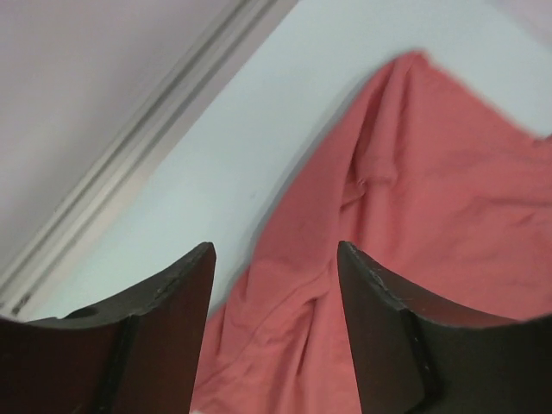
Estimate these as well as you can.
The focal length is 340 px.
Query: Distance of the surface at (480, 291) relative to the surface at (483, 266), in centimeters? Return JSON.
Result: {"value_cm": 2.8}
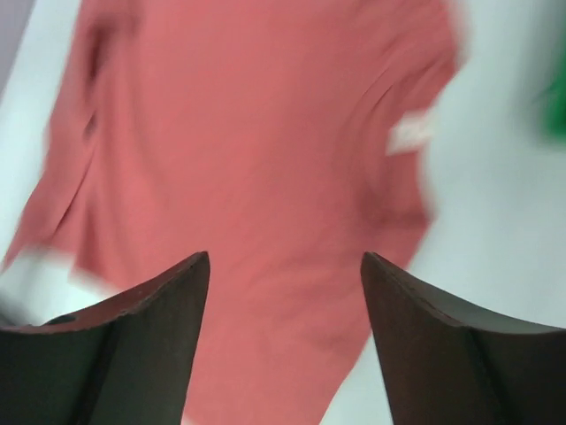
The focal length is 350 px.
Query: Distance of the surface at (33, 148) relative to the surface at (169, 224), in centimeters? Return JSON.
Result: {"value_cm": 27.5}
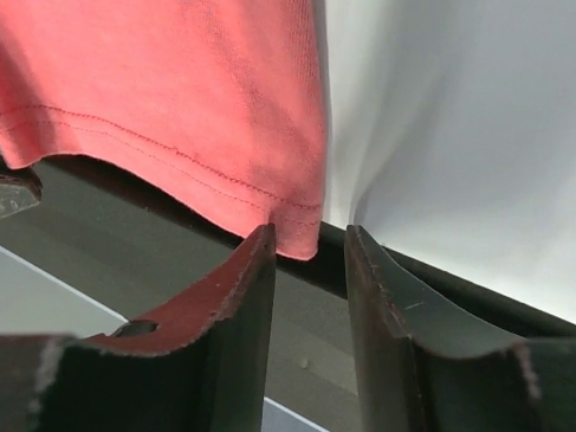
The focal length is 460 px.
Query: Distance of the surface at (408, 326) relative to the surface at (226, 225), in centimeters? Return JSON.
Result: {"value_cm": 11.7}
